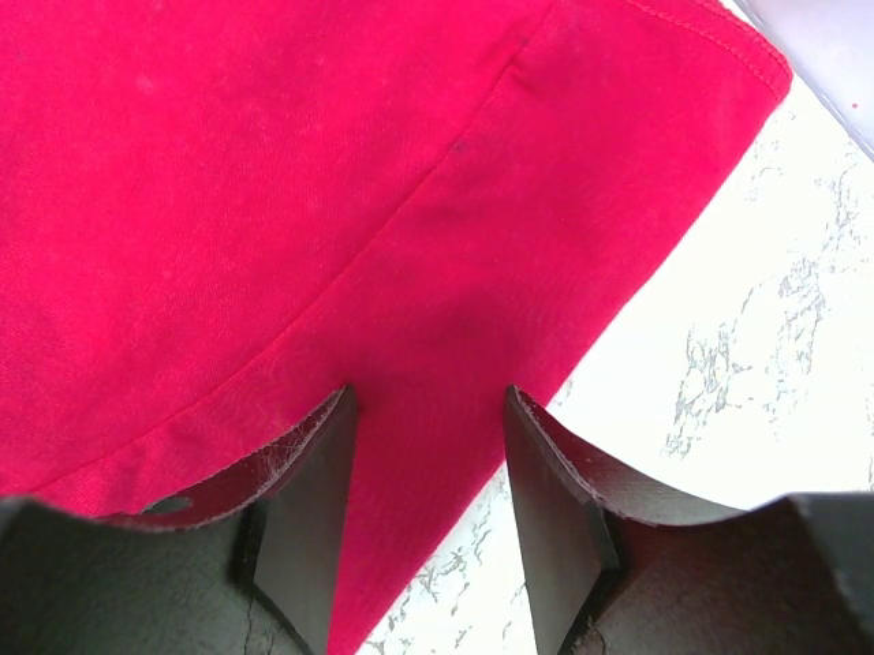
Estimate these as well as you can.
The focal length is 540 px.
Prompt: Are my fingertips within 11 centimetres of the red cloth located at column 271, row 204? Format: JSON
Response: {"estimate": true}

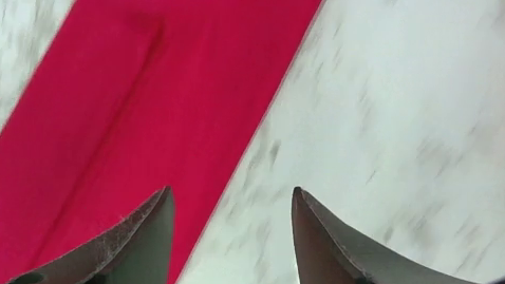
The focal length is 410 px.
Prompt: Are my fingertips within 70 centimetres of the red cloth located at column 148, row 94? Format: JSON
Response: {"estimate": true}

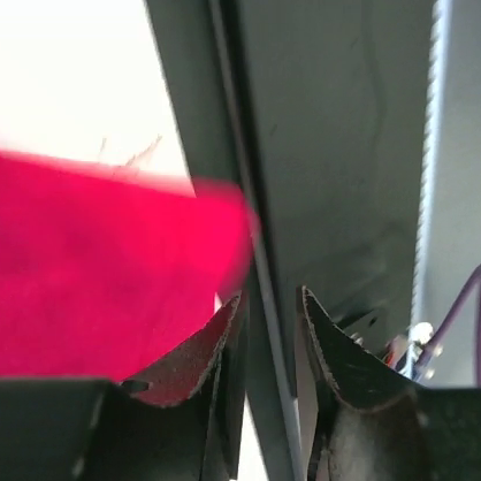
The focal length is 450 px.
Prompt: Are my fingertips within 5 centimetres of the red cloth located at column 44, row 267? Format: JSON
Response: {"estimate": false}

